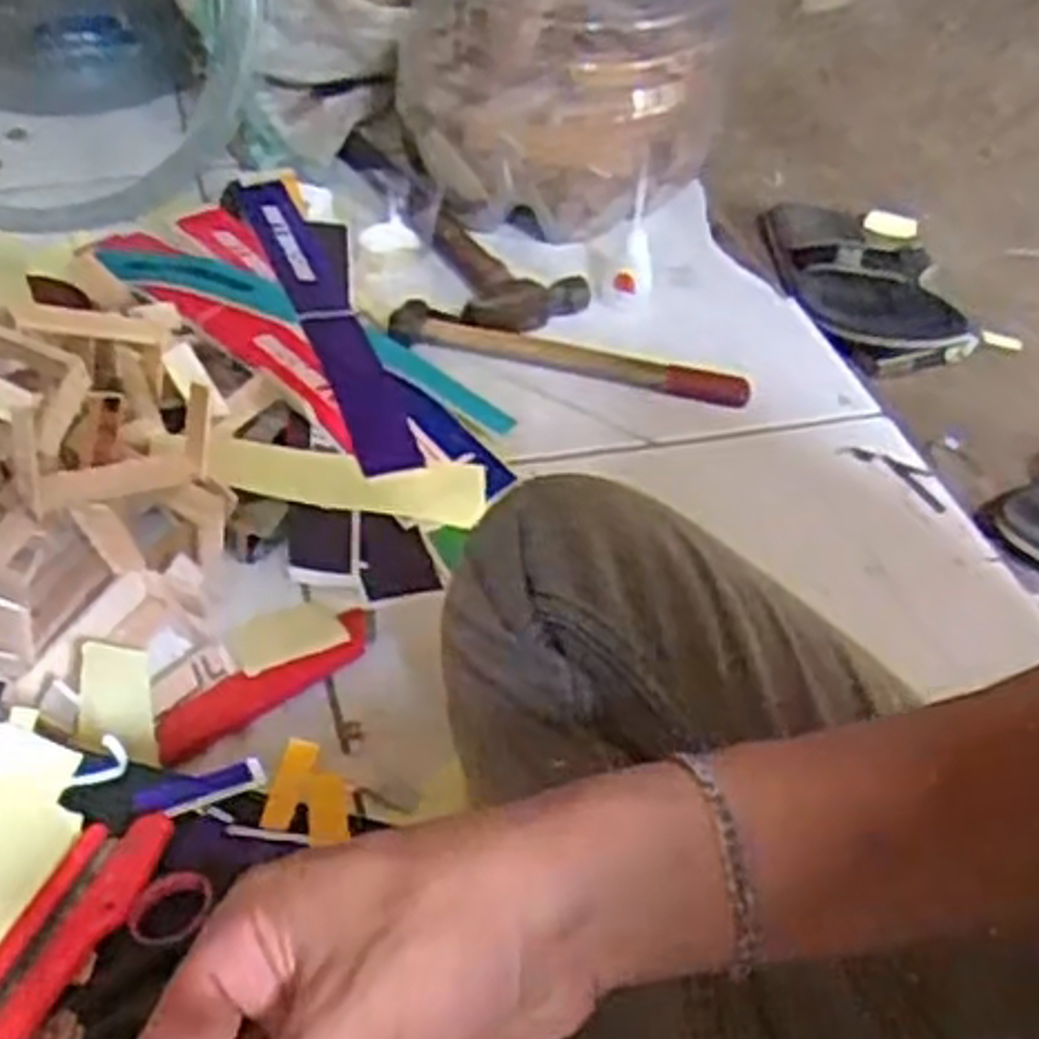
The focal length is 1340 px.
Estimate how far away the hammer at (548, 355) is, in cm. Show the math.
Edges: (388, 318), (752, 391)
Physical span across the line of sight ≈ 24.9 cm
Apparent span = √((752 - 388)² + (391 - 318)²) = 371 px
Distance = focal length × physical span / apparent span = 1340 × 24.9 / 371 = 89.9 cm
